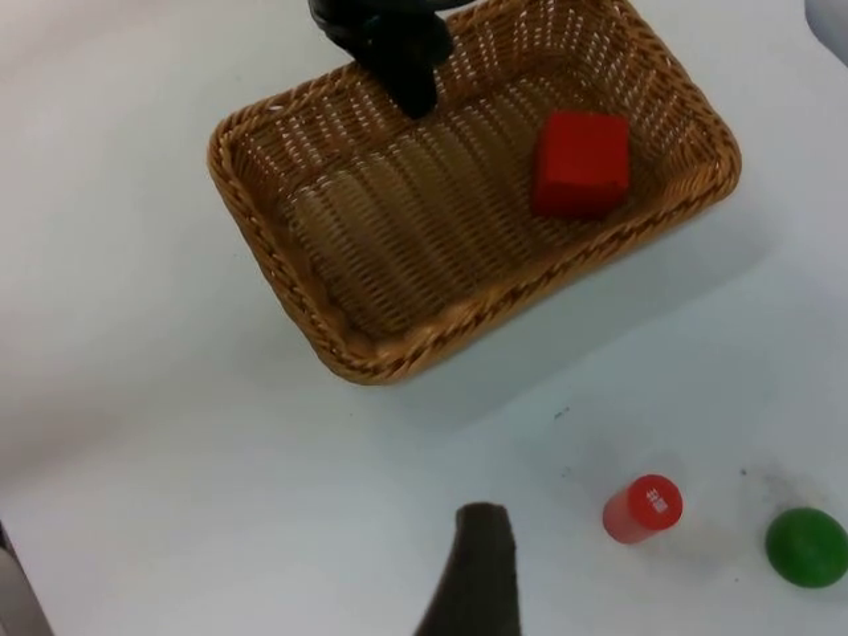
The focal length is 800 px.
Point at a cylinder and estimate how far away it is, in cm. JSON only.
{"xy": [643, 506], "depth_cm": 42.3}
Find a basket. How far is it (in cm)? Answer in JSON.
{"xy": [266, 225], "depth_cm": 47.2}
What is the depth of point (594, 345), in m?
0.521
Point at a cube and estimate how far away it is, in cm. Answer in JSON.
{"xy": [582, 162], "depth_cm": 49.0}
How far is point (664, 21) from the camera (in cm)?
62.4
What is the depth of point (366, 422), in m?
0.496
